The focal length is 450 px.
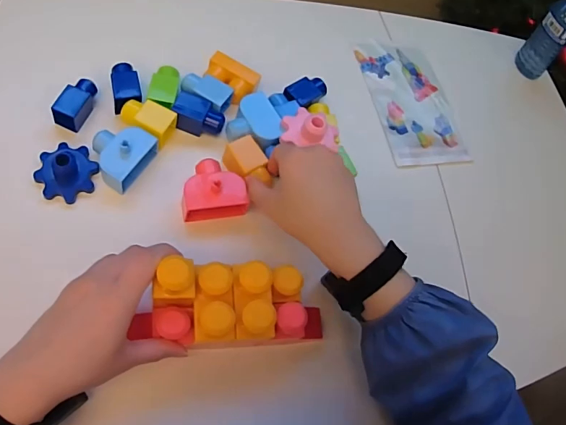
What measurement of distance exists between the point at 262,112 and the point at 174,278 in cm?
24.1

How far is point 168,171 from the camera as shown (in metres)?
0.448

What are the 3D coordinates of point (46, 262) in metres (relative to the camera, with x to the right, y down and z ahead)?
(-0.219, 0.054, 0.378)

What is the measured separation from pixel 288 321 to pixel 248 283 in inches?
1.87

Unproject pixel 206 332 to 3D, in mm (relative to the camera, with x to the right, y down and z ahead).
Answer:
(-55, 94, 332)

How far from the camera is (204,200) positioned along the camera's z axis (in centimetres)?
41.7

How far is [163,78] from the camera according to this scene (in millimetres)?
467

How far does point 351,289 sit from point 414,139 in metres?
0.279

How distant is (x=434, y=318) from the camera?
33.9 cm

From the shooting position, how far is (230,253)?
44.5cm

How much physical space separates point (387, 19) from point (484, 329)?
1.683 ft

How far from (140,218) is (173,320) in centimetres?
13.7

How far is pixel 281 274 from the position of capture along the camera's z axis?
367mm

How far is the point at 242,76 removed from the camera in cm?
49.3

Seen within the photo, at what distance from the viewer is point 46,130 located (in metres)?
0.424

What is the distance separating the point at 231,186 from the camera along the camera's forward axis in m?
0.429

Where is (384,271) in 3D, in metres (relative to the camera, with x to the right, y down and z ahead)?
(0.085, 0.049, 0.361)
